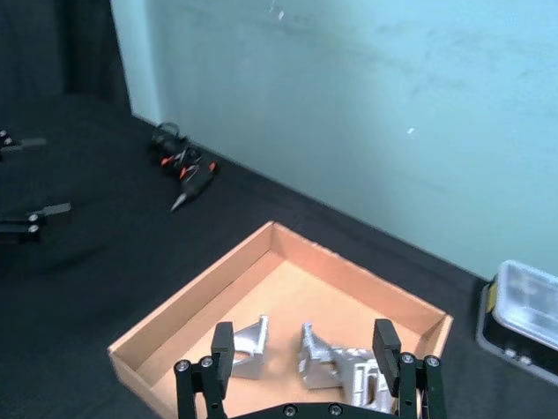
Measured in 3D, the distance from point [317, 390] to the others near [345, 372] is 2.9 centimeters.
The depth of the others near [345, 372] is 26.8 centimeters.
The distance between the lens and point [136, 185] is 46.9 centimeters.
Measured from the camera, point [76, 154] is 51.2 centimeters away.
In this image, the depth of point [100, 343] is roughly 28.7 centimeters.
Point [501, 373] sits 31.1 centimeters from the camera.
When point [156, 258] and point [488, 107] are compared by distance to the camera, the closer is point [156, 258].
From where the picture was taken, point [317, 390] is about 27.7 centimeters away.
